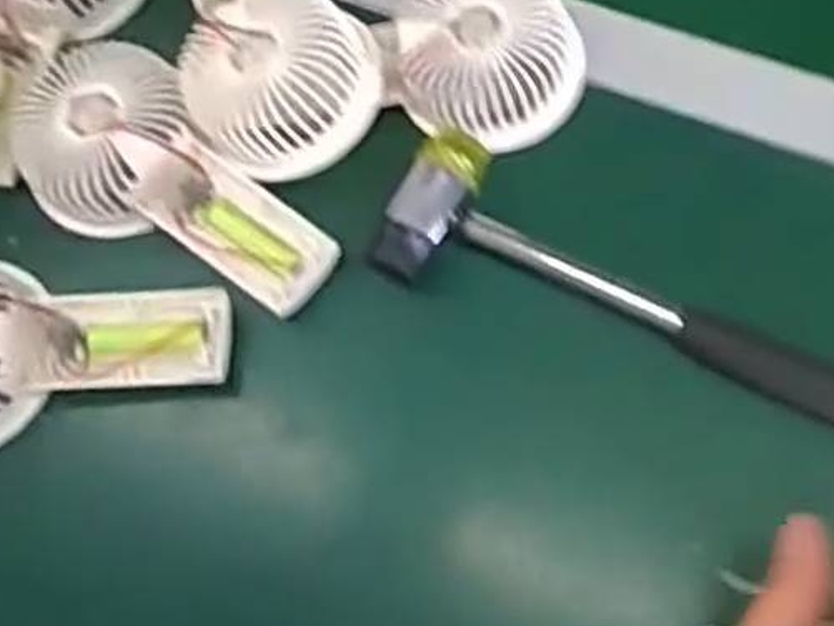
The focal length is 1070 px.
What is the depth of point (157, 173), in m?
0.461
